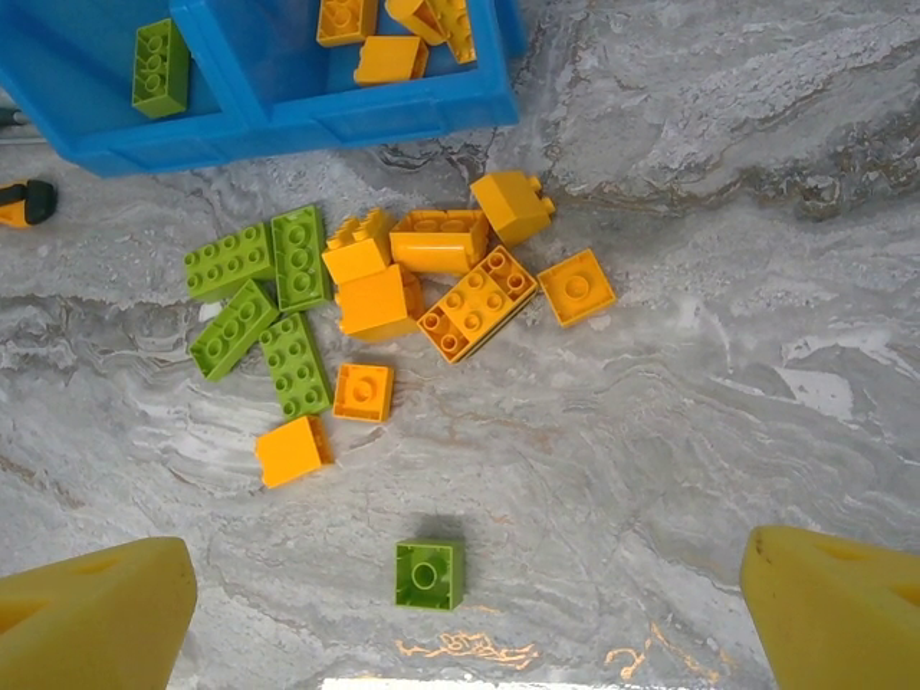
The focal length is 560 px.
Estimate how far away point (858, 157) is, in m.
0.277
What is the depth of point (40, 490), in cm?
40.0
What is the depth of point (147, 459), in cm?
37.6
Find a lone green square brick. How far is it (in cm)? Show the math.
Pixel: (430, 572)
Opposite edges: (396, 575), (463, 575)
Apparent span = 463 − 396 = 67 px
True span ≈ 3.5 cm
Distance from the camera = focal length × true span ÷ apparent span = 560 × 3.5 ÷ 67 = 29.3 cm
